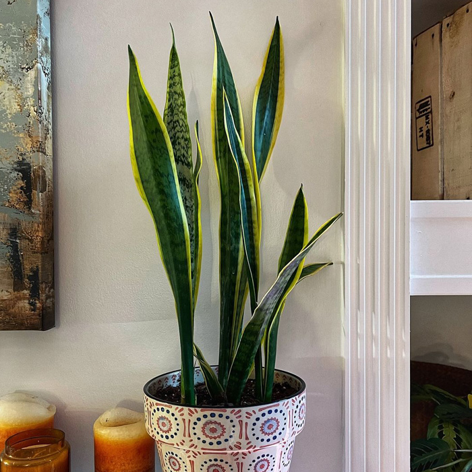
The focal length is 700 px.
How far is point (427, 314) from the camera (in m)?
1.173
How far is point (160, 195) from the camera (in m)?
0.800
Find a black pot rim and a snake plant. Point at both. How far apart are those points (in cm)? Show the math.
Black pot rim: at (226, 406), depth ≈ 81.9 cm
Snake plant: at (235, 216), depth ≈ 89.4 cm
Offset across the image ≈ 22.4 cm
Depth offset = 89.4 - 81.9 = 7.5 cm
Total distance = √(offset across the image² + depth offset²) = √(22.4² + 7.5²) = 23.6 cm
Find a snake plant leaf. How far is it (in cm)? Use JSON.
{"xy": [229, 208], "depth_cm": 89.7}
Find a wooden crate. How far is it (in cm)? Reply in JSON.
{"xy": [426, 117], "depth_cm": 107.0}
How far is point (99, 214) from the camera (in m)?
0.988
